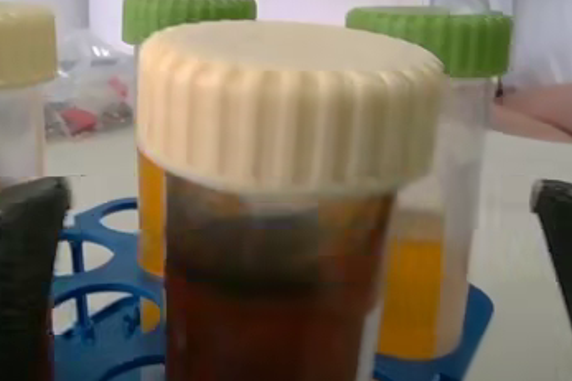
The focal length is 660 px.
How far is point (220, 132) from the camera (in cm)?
6.4
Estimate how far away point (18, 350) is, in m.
0.078
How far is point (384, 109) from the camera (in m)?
0.064
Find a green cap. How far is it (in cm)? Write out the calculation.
Position in the image: (149, 14)
Opposite edges: (122, 18), (254, 18)
Apparent size = 254 - 122 = 132 px
True size ≈ 3.2 cm
Distance = focal length · true size / apparent size = 660 · 3.2 / 132 = 16.0 cm
